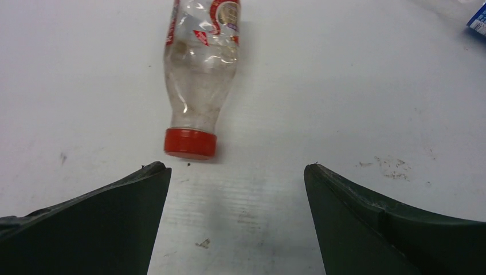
Q: Cropping away the upper part of the picture bit by bit, which of the bottle at [201, 44] or the red cap at [189, 143] is the last to remain?
A: The red cap
Q: In a Cartesian frame with y pointing up over the image, would subtracting the y of the bottle at [201, 44] from the y of the red cap at [189, 143] give a positive or negative number?
A: Negative
